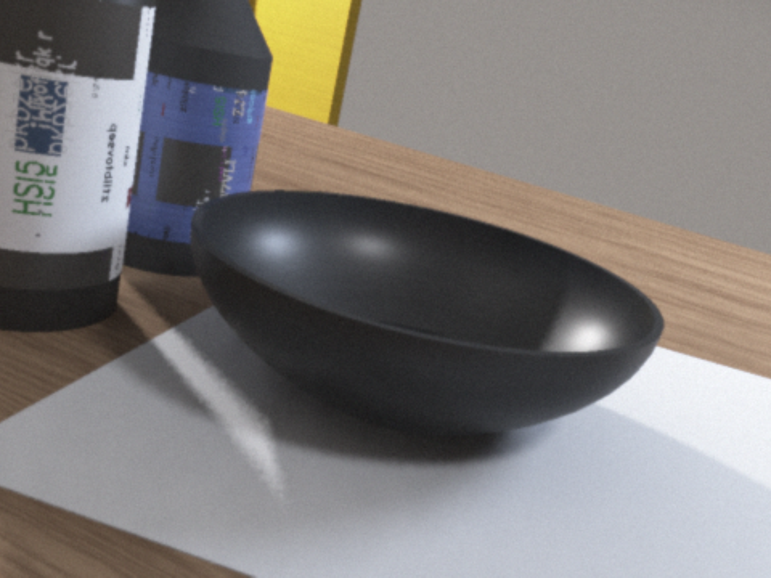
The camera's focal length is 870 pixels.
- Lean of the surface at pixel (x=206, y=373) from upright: 90°
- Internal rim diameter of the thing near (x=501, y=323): 15.4cm
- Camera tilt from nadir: 73°
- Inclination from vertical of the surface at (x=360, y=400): 47°
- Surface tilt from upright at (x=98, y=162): 0°
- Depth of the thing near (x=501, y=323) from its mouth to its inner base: 4.2cm
